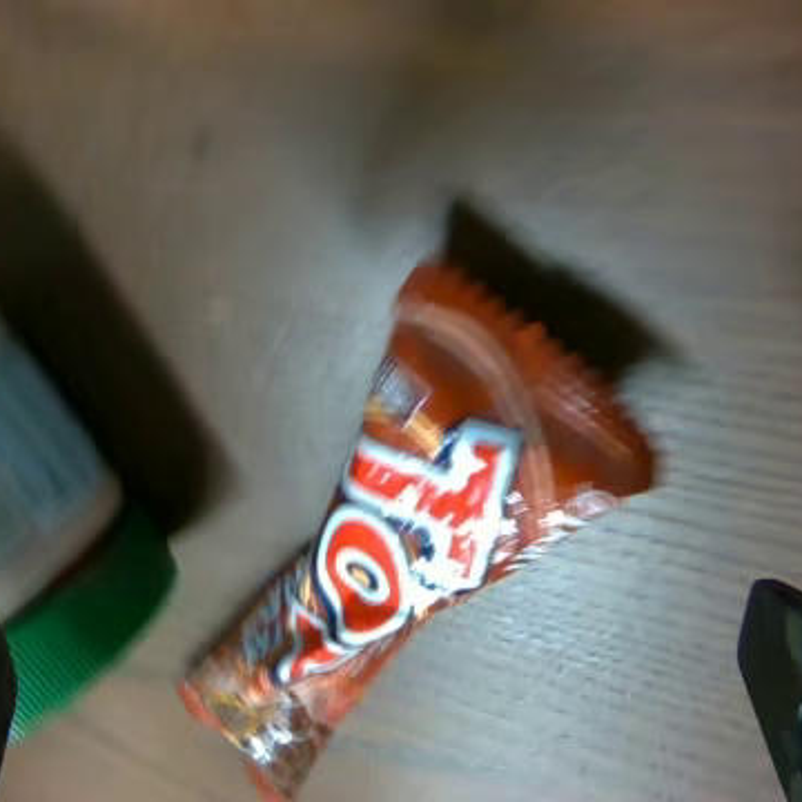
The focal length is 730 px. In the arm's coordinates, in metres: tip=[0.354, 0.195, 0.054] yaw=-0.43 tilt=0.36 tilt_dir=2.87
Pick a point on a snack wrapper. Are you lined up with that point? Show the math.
Snack wrapper: at (500, 455)
Going straight down, the gripper lands at: (434, 501)
Gap right in the image ~ 0.010 m
Gap up in the image ~ 0.011 m
Image right, in the arm's axes = (cos(yaw), sin(yaw)) = (cos(-0.43), sin(-0.43)) = (0.909, -0.417)
Image up, in the arm's axes = (-sin(yaw), cos(yaw)) = (0.417, 0.909)
Move = gap right * image right + gap up * image up = 0.010 * (0.909, -0.417) + 0.011 * (0.417, 0.909) = (0.014, 0.006) m
Goal = tip + move = (0.354, 0.195) + (0.014, 0.006) = (0.368, 0.201) m
Distance to move = sqrt(0.014**2 + 0.006**2) = 0.015 m
Lined up (within 0.02 m)? 0.015 < 0.02, so yes
